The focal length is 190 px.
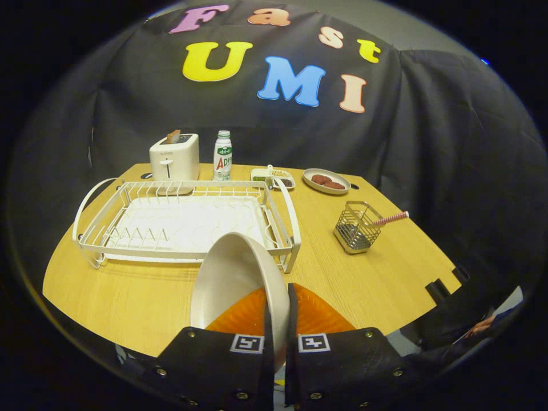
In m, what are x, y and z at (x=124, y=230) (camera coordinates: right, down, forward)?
(-0.343, 0.061, 0.321)

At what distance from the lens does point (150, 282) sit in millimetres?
238

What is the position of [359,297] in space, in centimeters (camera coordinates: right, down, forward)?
(15.3, 18.9, 27.2)

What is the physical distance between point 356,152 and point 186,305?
115.1 cm

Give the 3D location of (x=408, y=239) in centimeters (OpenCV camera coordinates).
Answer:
(39.2, 11.0, 43.7)

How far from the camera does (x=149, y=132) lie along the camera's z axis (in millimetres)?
665

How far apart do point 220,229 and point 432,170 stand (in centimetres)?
107.8

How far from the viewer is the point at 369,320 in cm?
22.6

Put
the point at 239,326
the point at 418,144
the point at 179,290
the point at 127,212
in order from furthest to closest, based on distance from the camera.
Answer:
the point at 418,144 > the point at 127,212 > the point at 179,290 > the point at 239,326

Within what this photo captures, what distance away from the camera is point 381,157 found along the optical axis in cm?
106.5

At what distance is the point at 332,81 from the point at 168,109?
851 mm

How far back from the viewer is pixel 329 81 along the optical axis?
2.530 ft

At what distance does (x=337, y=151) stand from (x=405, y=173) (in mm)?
456

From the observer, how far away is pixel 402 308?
0.785ft

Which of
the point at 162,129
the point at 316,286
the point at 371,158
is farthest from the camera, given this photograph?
the point at 371,158

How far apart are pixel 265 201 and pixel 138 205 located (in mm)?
352

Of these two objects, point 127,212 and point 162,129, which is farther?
point 162,129

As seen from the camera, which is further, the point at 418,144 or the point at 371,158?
the point at 371,158

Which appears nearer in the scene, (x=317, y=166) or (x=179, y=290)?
(x=179, y=290)

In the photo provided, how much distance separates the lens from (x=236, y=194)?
0.53m

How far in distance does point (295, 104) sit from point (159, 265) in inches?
36.87

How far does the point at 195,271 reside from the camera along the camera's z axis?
0.28m

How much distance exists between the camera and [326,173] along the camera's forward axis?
2.521 feet
